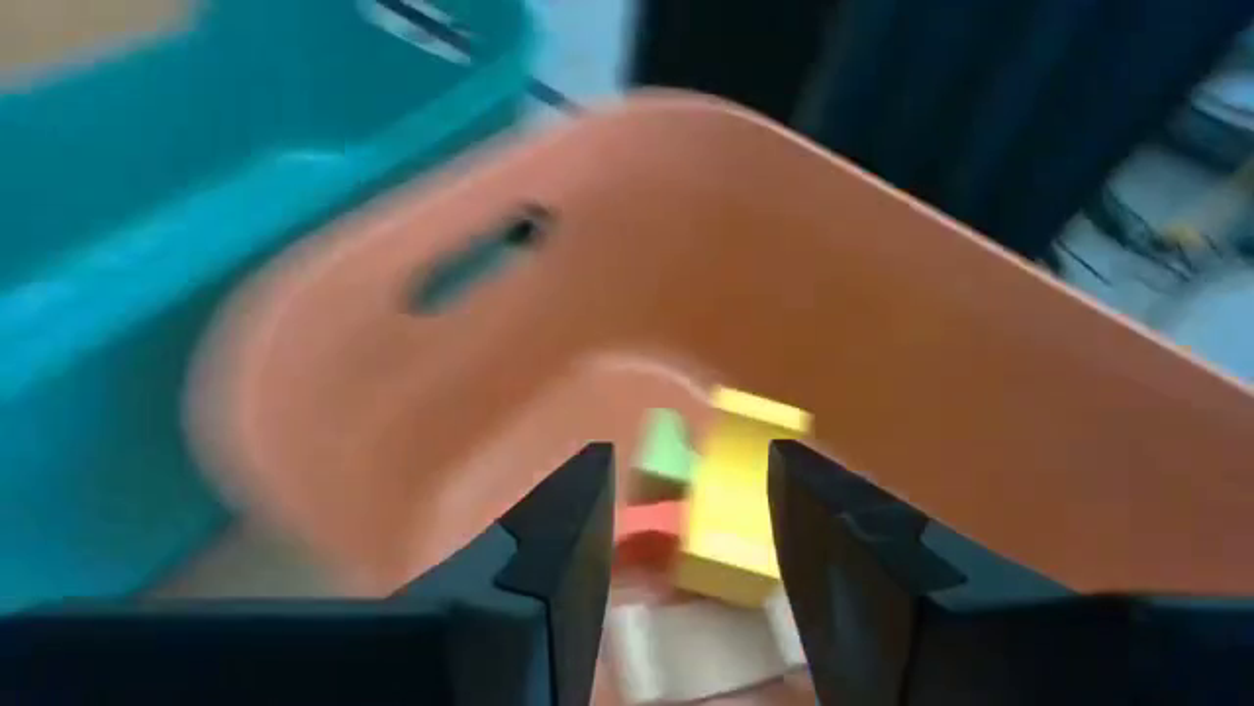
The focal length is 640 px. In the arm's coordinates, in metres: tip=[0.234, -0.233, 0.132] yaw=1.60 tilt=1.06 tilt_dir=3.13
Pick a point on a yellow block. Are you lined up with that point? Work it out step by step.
Yellow block: at (735, 493)
Going straight down, the gripper lands at: (632, 647)
Gap right in the image: about 0.031 m
Gap up in the image: about 0.041 m
Image right, in the arm's axes = (cos(yaw), sin(yaw)) = (cos(1.60), sin(1.60)) = (-0.029, 1.000)
Image up, in the arm's axes = (-sin(yaw), cos(yaw)) = (-1.000, -0.029)
Move = gap right * image right + gap up * image up = 0.031 * (-0.029, 1.000) + 0.041 * (-1.000, -0.029) = (-0.042, 0.030) m
Target = tip + move = (0.234, -0.233) + (-0.042, 0.030) = (0.192, -0.203) m
Length of the move = sqrt((-0.042)^2 + 0.030^2) = 0.052 m
Lined up (within 0.02 m)? 0.052 >= 0.02, so no
